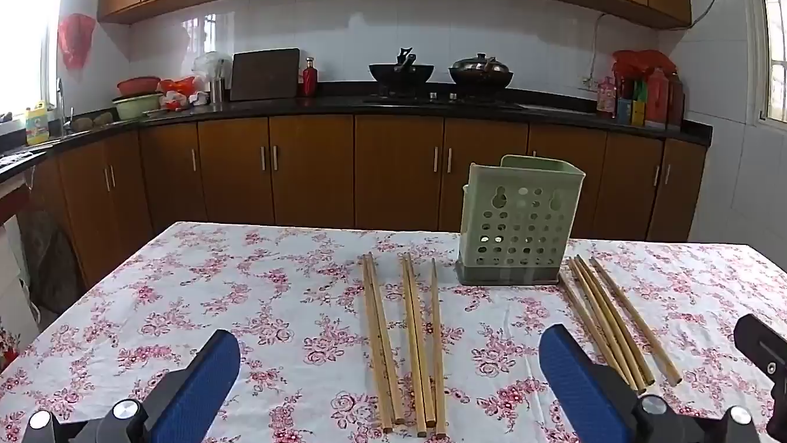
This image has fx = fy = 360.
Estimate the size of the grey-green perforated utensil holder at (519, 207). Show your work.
True size ≈ 15.4 cm
Edges: (514, 284), (526, 156)
Size in the image = √((526 − 514)² + (284 − 156)²) = 129 px
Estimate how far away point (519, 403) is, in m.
0.244
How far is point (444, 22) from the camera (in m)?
1.785
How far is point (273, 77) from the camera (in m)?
1.857
